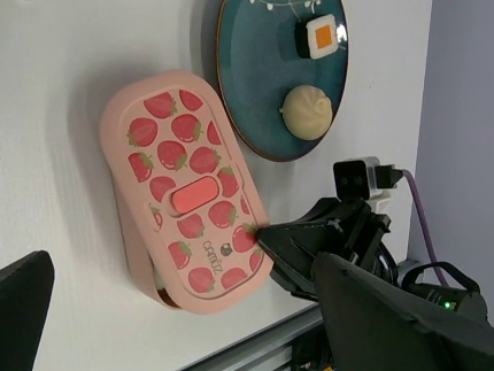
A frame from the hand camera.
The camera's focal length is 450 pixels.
Answer false or true: in the wrist camera view, the gripper is to the right of the beige dumpling.
false
If you had to nudge the beige dumpling into the gripper's reach, which direction, left or right, in the camera frame would you nudge it?
left
